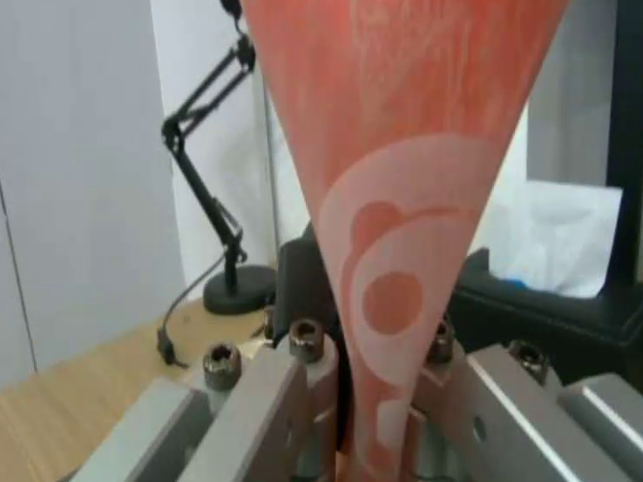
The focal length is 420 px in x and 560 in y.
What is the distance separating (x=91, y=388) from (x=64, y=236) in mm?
542

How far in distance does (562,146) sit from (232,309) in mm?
544

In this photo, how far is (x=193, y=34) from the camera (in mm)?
983

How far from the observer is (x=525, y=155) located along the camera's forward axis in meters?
0.56

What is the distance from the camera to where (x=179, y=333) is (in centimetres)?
67.5

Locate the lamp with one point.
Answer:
(199, 189)

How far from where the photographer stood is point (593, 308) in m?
0.40

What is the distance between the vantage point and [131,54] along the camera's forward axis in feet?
3.43

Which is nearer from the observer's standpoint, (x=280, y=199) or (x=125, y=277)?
(x=280, y=199)

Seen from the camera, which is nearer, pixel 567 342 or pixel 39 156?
pixel 567 342

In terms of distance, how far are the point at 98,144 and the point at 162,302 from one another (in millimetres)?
359

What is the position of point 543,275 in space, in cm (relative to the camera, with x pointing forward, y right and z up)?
(46.6, 24.0, -2.8)

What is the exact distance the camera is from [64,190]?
970mm

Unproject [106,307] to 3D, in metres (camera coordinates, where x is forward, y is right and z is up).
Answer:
(1.066, -0.553, -0.129)

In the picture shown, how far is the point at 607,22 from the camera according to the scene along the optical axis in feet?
2.29

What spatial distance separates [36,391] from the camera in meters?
0.56

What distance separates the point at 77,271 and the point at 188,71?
45.7 cm
